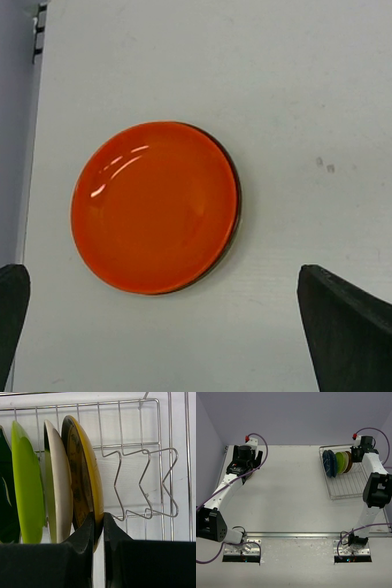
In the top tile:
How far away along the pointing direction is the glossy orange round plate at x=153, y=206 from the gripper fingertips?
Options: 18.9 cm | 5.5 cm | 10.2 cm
18.9 cm
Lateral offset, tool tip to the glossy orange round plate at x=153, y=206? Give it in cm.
left: 1.7 cm
